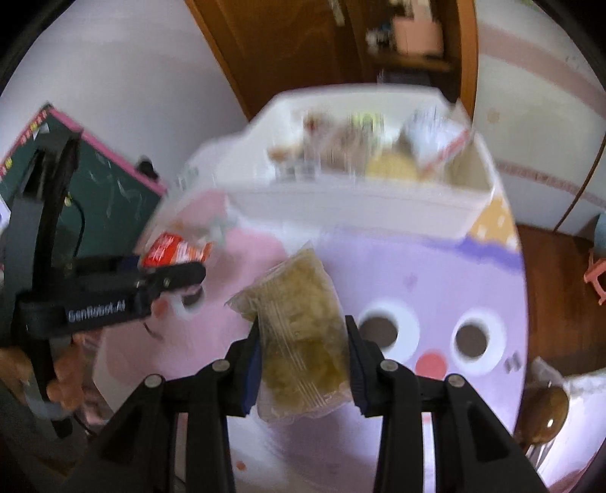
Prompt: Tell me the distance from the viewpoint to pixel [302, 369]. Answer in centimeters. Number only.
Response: 10.2

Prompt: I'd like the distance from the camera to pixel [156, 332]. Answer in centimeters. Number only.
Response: 28.4

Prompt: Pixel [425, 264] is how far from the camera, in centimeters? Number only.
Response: 22.6

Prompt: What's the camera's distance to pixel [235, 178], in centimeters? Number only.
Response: 29.8

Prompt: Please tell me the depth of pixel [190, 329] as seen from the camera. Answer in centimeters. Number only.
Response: 27.0

